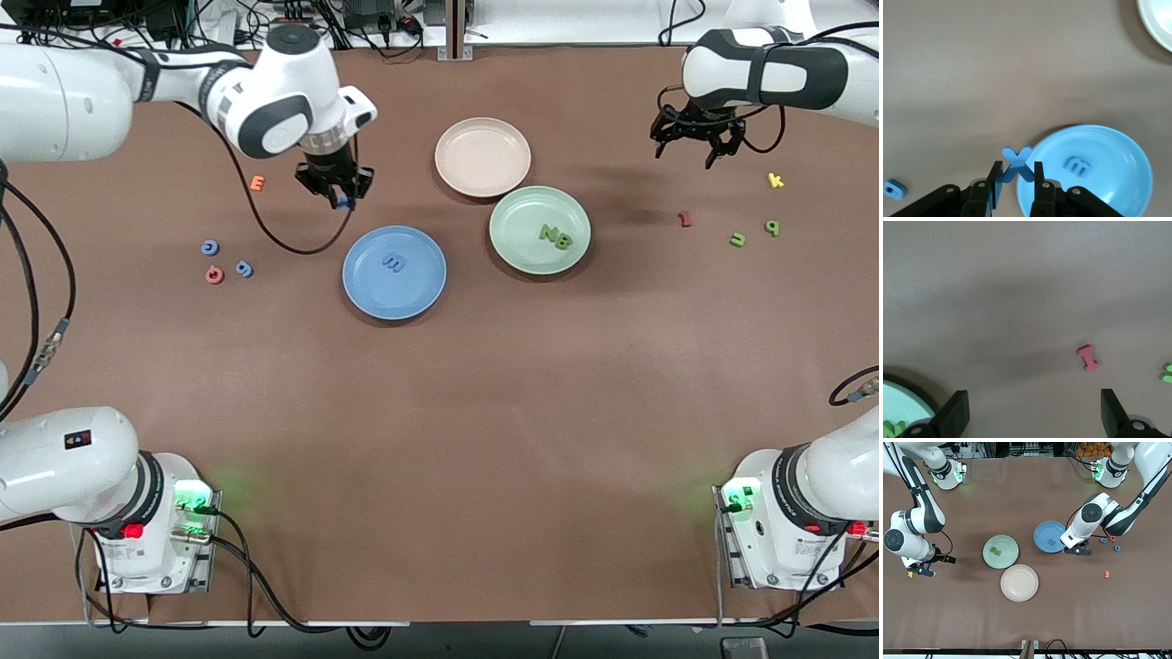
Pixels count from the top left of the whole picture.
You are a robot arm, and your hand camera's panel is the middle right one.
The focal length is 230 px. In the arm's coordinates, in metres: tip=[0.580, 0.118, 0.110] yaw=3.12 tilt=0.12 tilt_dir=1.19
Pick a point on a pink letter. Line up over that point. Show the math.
Pink letter: at (1088, 357)
Spot straight below the gripper: (1043, 338)
Offset right in the image ≈ 0.055 m
Offset up in the image ≈ -0.023 m
Image right, in the arm's axes = (cos(yaw), sin(yaw)) = (cos(3.12), sin(3.12)) = (-1.000, 0.022)
Image up, in the arm's axes = (-sin(yaw), cos(yaw)) = (-0.022, -1.000)
Move = offset right * image right + offset up * image up = 0.055 * (-1.000, 0.022) + (-0.023) * (-0.022, -1.000) = (-0.054, 0.024) m
Goal = tip + move = (0.580, 0.118) + (-0.054, 0.024) = (0.526, 0.142) m
Length of the move = sqrt((-0.054)^2 + 0.024^2) = 0.059 m
Already lined up (within 0.02 m)? 0.059 >= 0.02, so no
